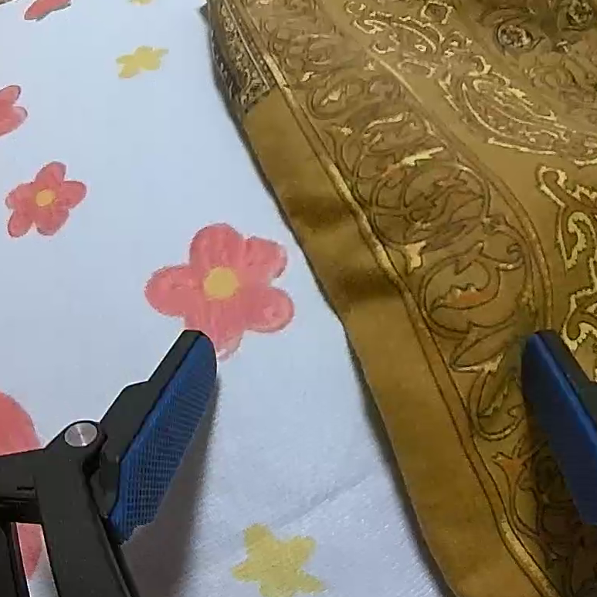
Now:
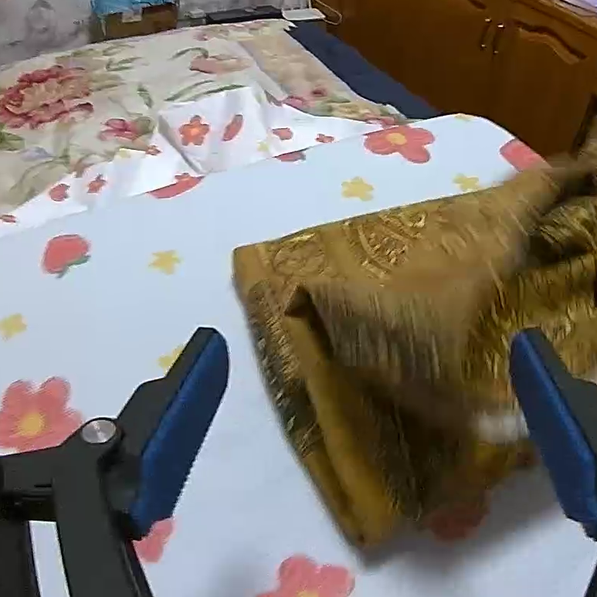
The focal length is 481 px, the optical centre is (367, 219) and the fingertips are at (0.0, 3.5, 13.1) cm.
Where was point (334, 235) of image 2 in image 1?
out of view
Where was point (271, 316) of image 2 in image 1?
[227, 16]
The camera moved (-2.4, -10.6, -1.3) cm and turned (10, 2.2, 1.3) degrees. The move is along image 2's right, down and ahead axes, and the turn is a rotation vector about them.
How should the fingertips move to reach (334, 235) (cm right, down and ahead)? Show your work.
Match in image 1: out of view, so can't triangulate
Estimated depth ≈ 25.4 cm
Right of the camera = (x − centre x) × depth / focal length = (334 − 367) × 25.4 / 481 = -1.7 cm
Down from the camera = (y − centre y) × depth / focal length = (235 − 219) × 25.4 / 481 = 0.8 cm
From the fingertips = (right, down, depth) − fingertips = (-1.7, 0.8, 25.4) − (0.0, 3.5, 13.1) = (-1.7, -2.7, 12.3) cm
Between the fingers? no
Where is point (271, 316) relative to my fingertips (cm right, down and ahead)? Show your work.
Match in image 1: (227, 16)
Lens distortion: too large to triangulate
Estimated depth ≈ 21.6 cm
Right of the camera ≈ -4.5 cm
Down from the camera ≈ 4.5 cm
From the fingertips = (right, down, depth) − fingertips = (-4.5, 4.5, 21.6) − (0.0, 3.5, 13.1) = (-4.5, 1.0, 8.5) cm
Between the fingers? no
